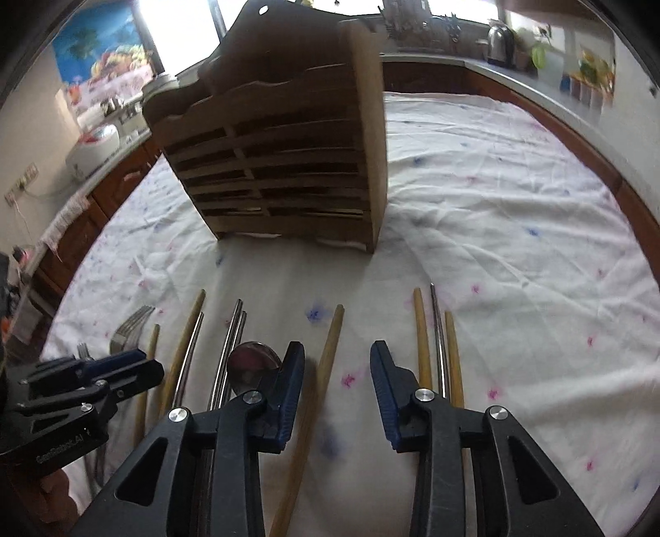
Which lies at a shorter distance from the camera: the metal spoon at 251,364 or the spot at pixel 408,103?
The metal spoon at 251,364.
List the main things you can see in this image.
Gripper jaws, chopsticks, spoon, fork, slatted wooden holder, spotted white cloth, kitchen counters, kettle, wall picture
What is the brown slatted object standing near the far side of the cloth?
It looks like a wooden holder or rack with horizontal slats.
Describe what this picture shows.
Black gripper jaws reach over a white cloth with pink and blue spots, where chopsticks and metal cutlery lie in front of a brown slatted wooden holder in a kitchen.
